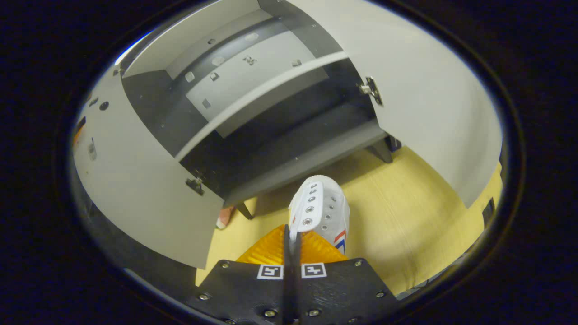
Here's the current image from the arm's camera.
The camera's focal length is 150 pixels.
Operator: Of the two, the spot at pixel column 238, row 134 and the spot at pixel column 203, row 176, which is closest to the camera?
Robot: the spot at pixel column 203, row 176
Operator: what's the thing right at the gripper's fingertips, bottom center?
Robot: a white sneaker
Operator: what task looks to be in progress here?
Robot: The gripper seems to be handling a white shoe in front of an open cabinet, probably to put it away.
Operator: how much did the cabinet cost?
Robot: can't tell from a photo
